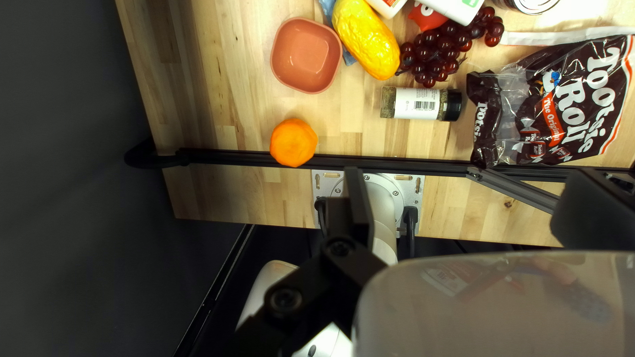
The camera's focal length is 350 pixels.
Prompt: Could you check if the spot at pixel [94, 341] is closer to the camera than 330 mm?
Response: nope

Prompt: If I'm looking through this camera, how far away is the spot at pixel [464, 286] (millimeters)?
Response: 71 mm

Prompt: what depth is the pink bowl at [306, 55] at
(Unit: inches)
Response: 19.5 in

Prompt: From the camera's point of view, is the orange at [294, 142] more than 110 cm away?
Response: nope

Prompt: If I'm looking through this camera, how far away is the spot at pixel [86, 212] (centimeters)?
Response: 52.6 cm

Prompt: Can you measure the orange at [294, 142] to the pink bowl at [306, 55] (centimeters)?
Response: 12.4 cm

